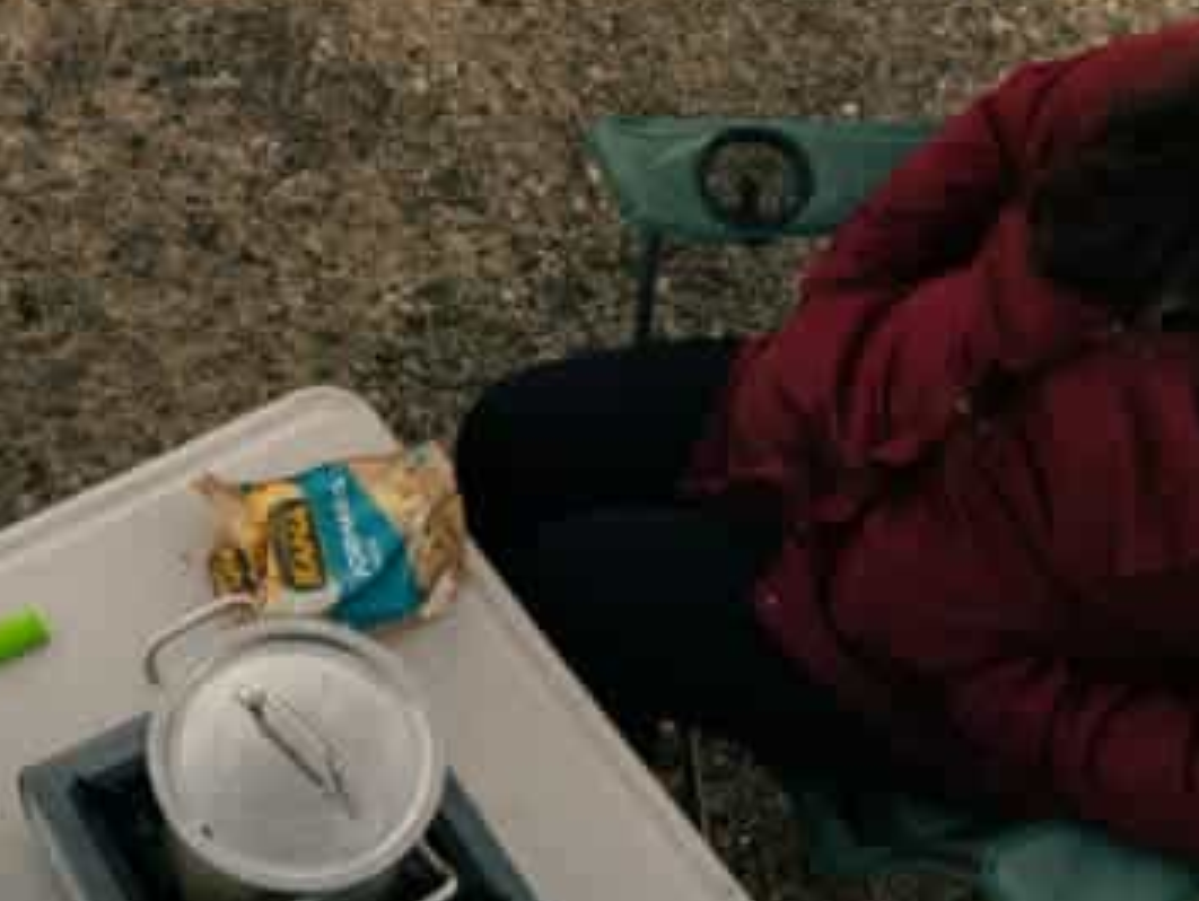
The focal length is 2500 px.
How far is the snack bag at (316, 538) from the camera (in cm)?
191.7
